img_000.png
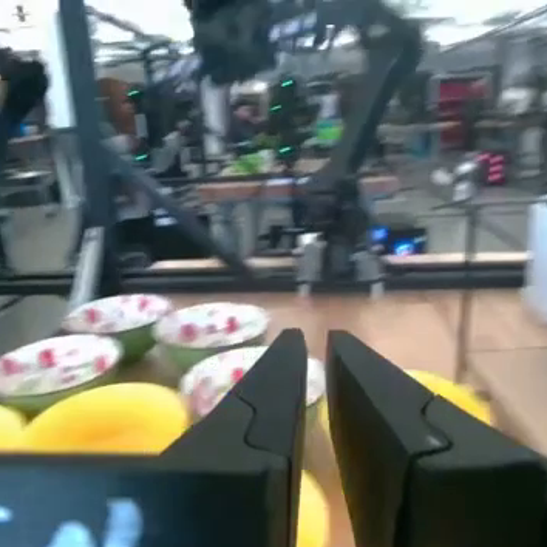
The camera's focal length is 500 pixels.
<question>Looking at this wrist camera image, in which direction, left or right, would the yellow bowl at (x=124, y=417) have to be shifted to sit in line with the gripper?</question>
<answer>right</answer>
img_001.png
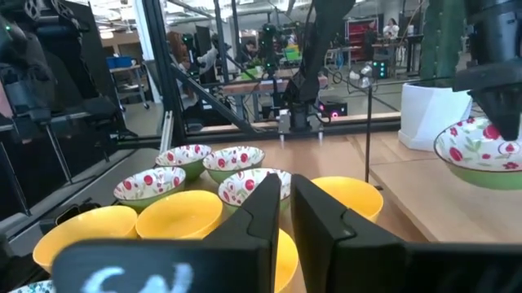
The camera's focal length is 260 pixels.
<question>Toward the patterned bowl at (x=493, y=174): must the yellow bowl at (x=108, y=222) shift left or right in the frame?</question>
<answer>right</answer>
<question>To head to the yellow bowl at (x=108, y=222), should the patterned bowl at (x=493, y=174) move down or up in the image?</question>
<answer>down</answer>
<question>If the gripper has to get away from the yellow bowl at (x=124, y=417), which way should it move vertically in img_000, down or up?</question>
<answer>up</answer>
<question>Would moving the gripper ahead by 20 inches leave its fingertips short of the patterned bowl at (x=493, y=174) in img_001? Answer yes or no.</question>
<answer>no</answer>
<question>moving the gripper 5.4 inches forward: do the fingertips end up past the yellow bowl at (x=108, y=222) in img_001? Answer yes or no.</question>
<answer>no</answer>
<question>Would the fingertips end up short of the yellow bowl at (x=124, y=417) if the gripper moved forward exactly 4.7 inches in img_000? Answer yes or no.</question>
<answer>yes</answer>
